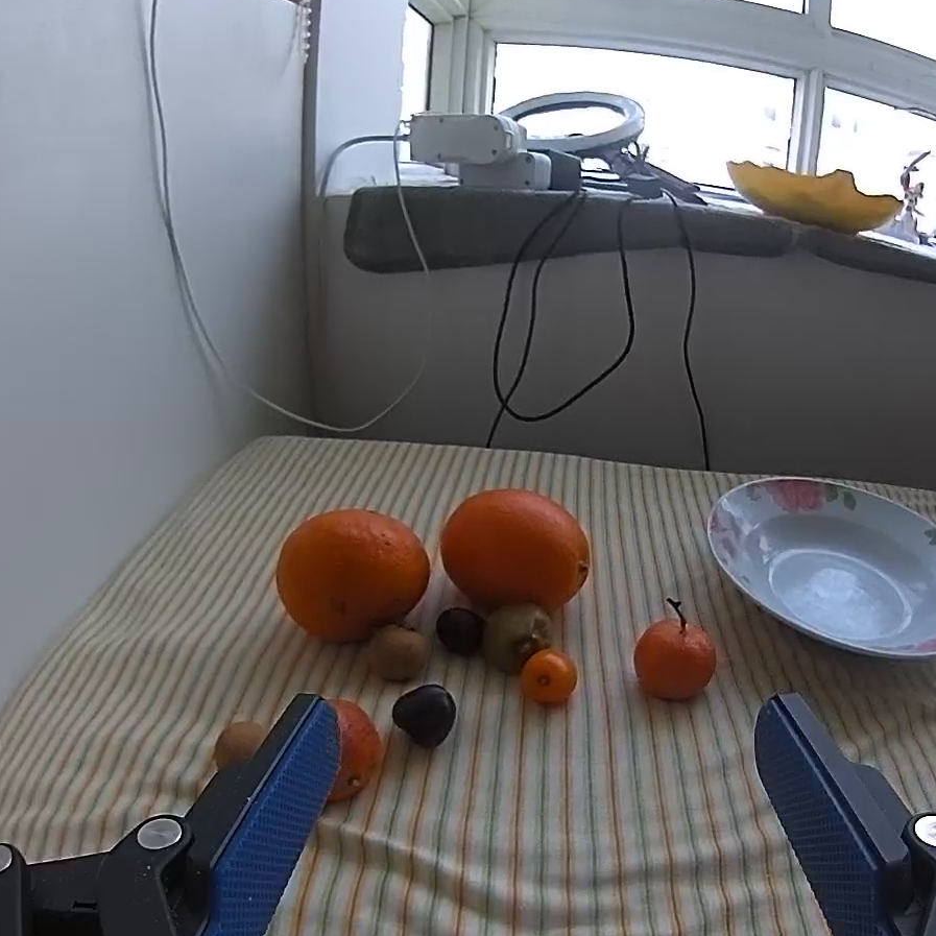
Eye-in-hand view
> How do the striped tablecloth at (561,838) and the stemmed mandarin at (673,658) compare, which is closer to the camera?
striped tablecloth
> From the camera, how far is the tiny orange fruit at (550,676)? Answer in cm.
26.7
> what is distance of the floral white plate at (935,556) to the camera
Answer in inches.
14.0
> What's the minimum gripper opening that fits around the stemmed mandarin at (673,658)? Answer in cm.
3.7
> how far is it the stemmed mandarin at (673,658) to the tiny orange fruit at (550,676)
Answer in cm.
5.4
